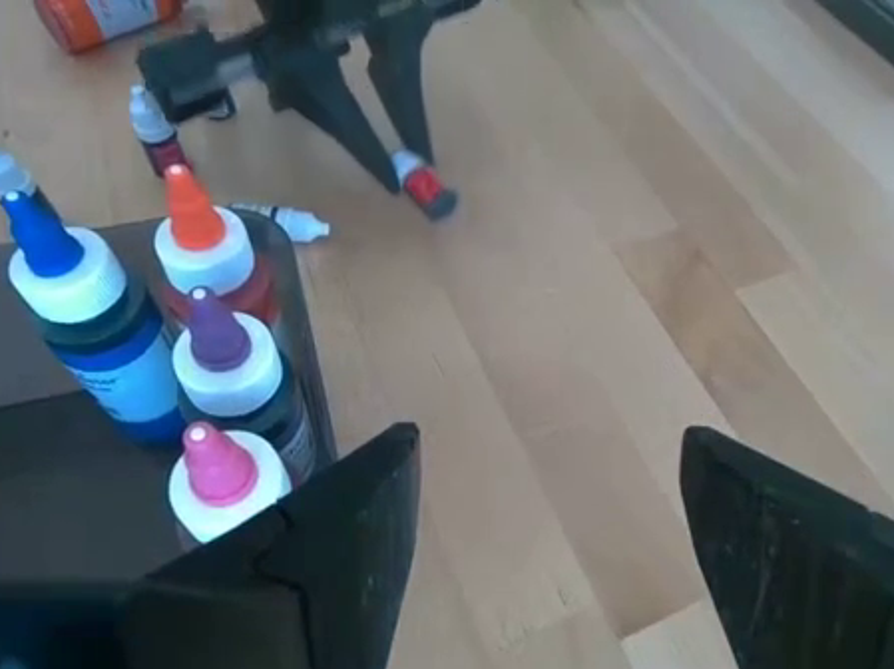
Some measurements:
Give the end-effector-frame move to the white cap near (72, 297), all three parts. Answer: Move 13.7 centimetres to the left, 0.6 centimetres up and 8.9 centimetres forward.
